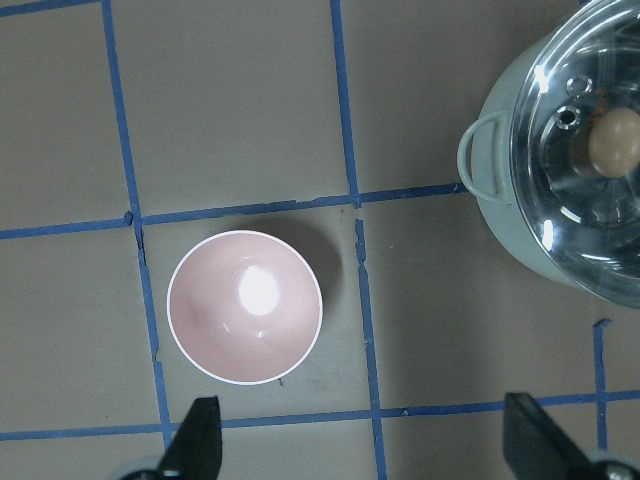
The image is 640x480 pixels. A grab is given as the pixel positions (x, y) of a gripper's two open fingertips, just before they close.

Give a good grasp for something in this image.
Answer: [[189, 242], [242, 292]]

